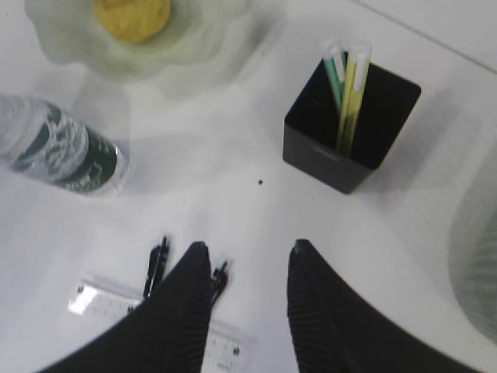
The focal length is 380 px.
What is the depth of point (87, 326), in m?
0.349
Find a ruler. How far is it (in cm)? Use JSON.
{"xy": [97, 299], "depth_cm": 35.4}
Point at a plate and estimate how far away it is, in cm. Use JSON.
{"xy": [210, 47], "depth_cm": 41.0}
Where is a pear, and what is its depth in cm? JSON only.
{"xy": [132, 17], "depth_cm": 37.2}
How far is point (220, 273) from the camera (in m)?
0.341
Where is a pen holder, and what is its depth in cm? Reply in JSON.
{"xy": [321, 155], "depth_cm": 28.8}
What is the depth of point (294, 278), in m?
0.103
